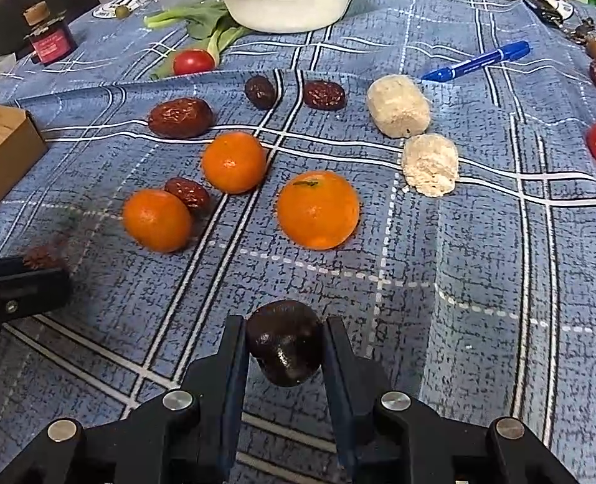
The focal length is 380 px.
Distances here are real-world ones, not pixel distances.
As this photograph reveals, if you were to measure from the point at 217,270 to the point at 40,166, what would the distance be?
20.0 centimetres

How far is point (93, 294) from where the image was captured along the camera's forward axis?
0.17 meters

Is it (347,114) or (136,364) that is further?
(347,114)

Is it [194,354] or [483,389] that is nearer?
[483,389]

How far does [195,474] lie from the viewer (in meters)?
0.06

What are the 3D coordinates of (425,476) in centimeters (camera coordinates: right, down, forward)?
(2.2, 4.1, 5.5)

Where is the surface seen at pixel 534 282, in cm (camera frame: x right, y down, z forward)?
(10.5, 1.9, 14.6)

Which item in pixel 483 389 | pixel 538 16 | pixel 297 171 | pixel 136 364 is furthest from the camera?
pixel 538 16

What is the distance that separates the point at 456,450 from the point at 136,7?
2.105 ft

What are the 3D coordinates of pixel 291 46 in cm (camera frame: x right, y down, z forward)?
(-0.4, -16.7, 29.7)

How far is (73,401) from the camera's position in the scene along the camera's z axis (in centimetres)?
14.0

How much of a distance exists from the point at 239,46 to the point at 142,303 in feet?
0.83

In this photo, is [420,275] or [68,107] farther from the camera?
[68,107]

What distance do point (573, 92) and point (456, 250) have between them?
0.19 m

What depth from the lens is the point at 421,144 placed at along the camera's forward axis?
0.17m

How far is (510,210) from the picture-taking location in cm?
16.9

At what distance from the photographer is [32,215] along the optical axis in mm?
216

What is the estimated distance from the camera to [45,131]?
0.28m

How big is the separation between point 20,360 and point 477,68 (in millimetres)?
356

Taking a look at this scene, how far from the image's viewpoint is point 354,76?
233mm

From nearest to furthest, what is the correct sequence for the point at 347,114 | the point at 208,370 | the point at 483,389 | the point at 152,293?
the point at 208,370 < the point at 483,389 < the point at 152,293 < the point at 347,114

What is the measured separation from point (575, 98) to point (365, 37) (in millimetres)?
182

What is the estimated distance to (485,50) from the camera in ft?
0.88
